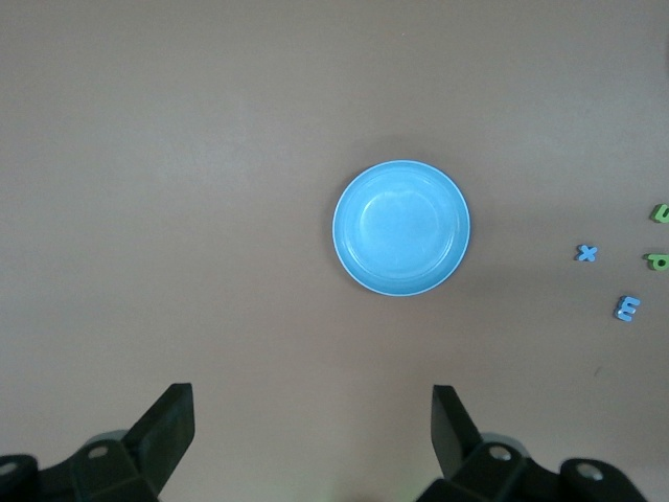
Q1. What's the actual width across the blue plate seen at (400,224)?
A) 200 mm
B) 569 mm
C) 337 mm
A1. A

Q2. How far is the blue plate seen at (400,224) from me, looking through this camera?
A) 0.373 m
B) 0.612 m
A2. B

